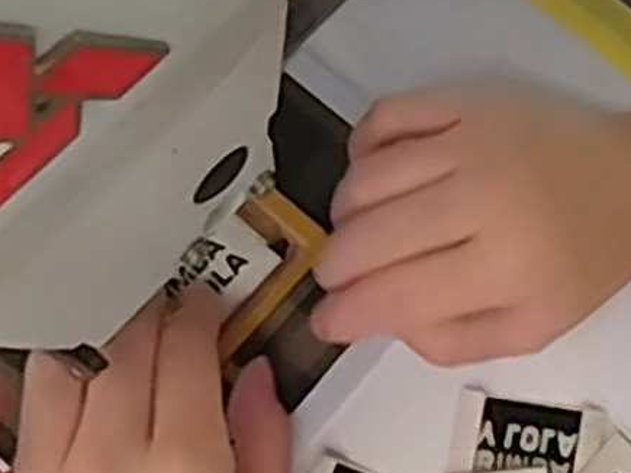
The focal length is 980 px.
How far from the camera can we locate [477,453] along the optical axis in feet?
1.079

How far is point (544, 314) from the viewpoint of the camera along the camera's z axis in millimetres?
286

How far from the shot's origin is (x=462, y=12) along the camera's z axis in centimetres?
36.9

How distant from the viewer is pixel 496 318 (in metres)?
0.290

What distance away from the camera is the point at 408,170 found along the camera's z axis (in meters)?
0.290

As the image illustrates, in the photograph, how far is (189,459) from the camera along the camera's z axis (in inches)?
11.53

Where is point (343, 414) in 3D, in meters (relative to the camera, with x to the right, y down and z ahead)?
(0.012, 0.058, 0.337)

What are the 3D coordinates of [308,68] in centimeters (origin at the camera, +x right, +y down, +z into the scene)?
(-0.1, -6.2, 36.7)

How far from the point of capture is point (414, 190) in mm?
288

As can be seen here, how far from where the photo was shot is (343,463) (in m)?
0.333

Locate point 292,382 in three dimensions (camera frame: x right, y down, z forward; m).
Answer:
(-0.005, 0.048, 0.345)

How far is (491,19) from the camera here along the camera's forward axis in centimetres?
36.5
